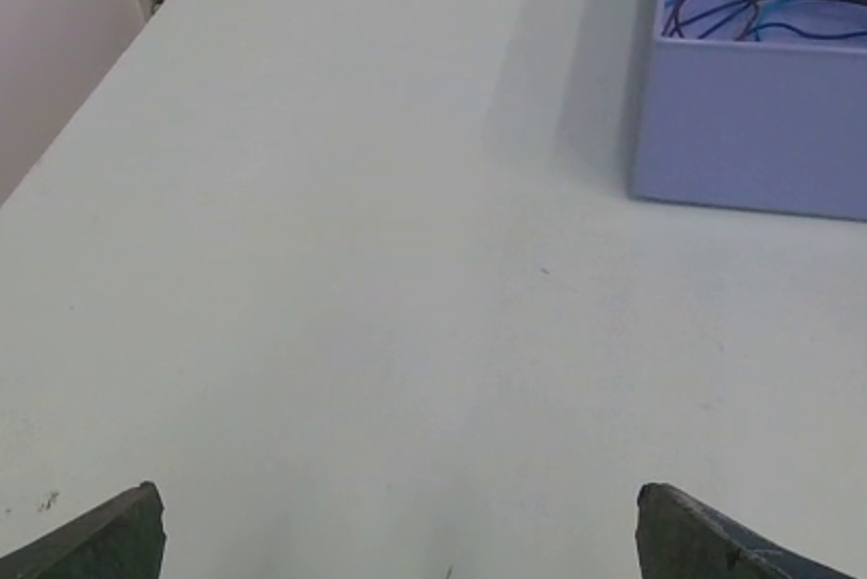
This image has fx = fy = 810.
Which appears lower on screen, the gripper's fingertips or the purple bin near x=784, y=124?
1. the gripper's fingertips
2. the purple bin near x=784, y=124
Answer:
1
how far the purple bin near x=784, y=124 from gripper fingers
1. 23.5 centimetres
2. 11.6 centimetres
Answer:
1
